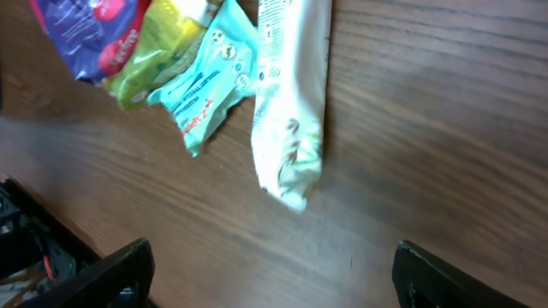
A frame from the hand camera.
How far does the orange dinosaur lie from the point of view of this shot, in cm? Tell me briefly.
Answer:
I can't spot any orange dinosaur.
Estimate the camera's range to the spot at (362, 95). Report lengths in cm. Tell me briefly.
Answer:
About 21.3cm from the camera.
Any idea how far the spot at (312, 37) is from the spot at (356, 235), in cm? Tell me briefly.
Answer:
I get 16.5cm.
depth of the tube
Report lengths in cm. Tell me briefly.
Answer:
Estimated at 19.1cm.
